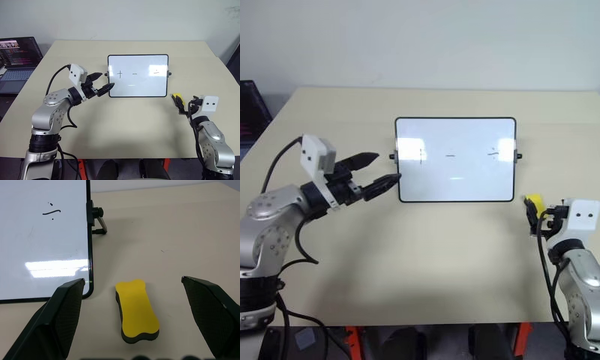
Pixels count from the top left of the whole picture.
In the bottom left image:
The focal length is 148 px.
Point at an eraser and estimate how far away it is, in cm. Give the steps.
Location: (137, 309)
Edges: (132, 280), (141, 339)
Size in the image = √((141 − 132)² + (339 − 280)²) = 60 px
Real size ≈ 6.6 cm
Depth = focal length × real size ÷ size in the image = 148 × 6.6 ÷ 60 = 16.3 cm
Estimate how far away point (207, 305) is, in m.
0.075
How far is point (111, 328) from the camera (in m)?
0.164
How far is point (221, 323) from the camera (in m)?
0.065
